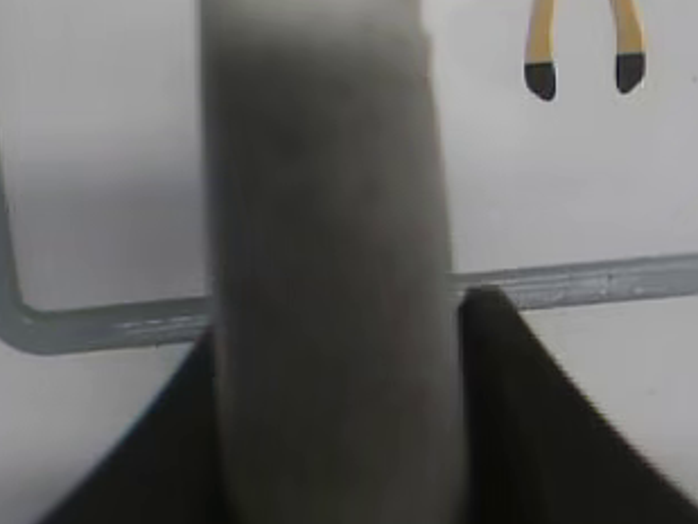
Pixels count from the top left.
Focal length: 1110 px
Which is closer to where the photo was taken from, point (93,231) or point (163,493)?

point (163,493)

Which is closer to where the photo was taken from, point (604,455) or point (68,369)?

point (604,455)

please estimate depth for point (563,240)

about 201mm

Tell me how far into the scene point (611,267) sits, measured from the camera.

about 202mm

Let me check the distance from point (563,240) to point (163,493).

about 131mm

Checking: how far is point (93,231) from point (611,267)?

about 94mm

What depth does the camera see point (134,91) at?

about 195mm

